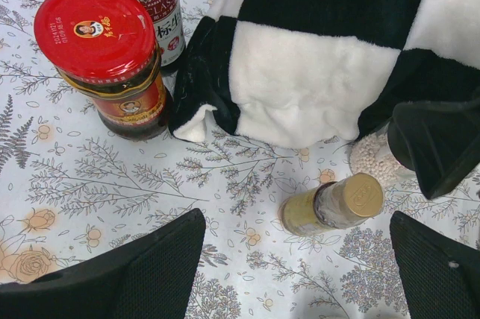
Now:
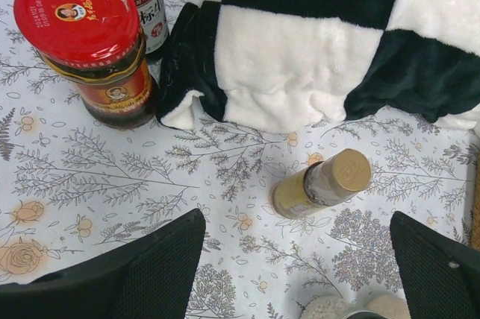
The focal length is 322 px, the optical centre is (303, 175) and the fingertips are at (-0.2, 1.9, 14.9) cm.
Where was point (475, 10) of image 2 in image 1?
out of view
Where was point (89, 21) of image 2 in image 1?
[106, 38]
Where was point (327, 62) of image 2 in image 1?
[342, 80]
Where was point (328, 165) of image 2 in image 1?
[339, 188]
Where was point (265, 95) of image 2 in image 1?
[278, 110]
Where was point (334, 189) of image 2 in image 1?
[345, 214]
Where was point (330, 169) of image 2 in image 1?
[341, 193]
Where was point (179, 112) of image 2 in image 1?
[192, 125]
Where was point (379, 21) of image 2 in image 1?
[397, 40]
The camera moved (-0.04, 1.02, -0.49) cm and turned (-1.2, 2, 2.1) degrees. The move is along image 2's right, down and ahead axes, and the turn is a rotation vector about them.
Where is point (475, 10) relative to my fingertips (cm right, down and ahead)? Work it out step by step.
Same point in image 1: out of view, so can't triangulate
Depth by eye: about 25.9 cm
Right of the camera: about 14.0 cm
Down from the camera: about -13.5 cm
Offset = (right, down, depth) - fingertips = (14.0, -13.5, 25.9) - (-0.2, 1.9, 14.9) = (14.2, -15.4, 11.0) cm
Between the fingers? no
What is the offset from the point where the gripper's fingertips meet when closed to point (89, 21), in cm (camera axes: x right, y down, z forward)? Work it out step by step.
Same point in image 1: (106, 38)
Lens distortion: small
Without the rotation = (106, 38) rotated by (1.2, -2, -2.1) degrees = (83, 35)
Shift in y = 35 - 21 = 14 px
Pixels from centre = 35 - 175 = -140 px
Depth = (focal length * move down - pixels from centre * move ahead) / shift = (322 * 1.02 - (-140) * (-0.49)) / 14 = (328.44 - 68.6) / 14 = 259.84 / 14 = 18.6 cm
Right of the camera: about -12.5 cm
Down from the camera: about -9.0 cm
Offset = (right, down, depth) - fingertips = (-12.5, -9.0, 18.6) - (-0.2, 1.9, 14.9) = (-12.3, -10.9, 3.7) cm
Between the fingers? no
